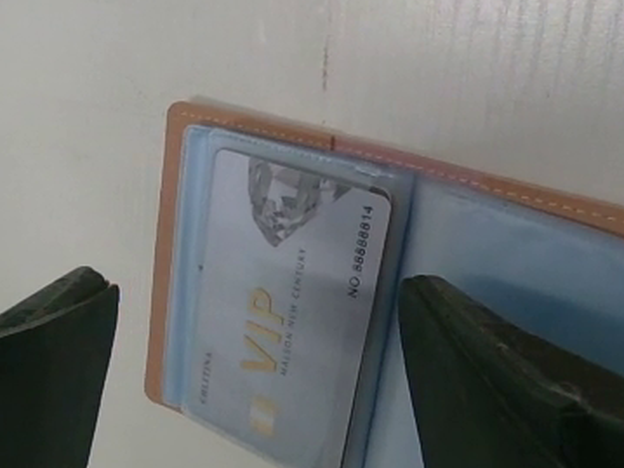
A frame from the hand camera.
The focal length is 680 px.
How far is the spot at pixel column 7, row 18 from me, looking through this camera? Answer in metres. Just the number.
0.251
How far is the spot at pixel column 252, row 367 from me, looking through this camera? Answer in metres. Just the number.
0.202
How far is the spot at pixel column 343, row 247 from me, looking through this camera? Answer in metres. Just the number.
0.179
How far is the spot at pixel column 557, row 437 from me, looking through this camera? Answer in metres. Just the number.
0.075
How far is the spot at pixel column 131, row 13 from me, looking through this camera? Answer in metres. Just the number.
0.216
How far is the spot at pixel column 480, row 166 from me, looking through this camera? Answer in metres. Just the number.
0.166
